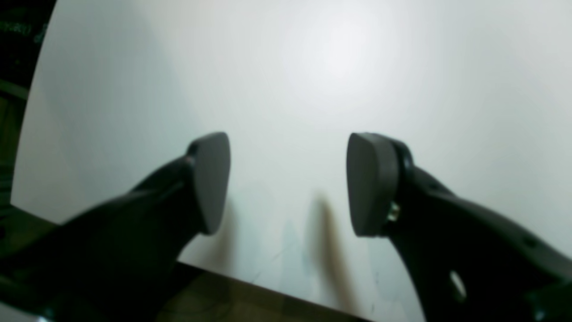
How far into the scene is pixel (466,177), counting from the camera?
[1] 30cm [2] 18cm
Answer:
2
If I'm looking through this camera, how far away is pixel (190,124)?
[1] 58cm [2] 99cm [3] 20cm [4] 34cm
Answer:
3
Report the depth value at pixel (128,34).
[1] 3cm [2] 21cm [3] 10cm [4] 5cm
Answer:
2
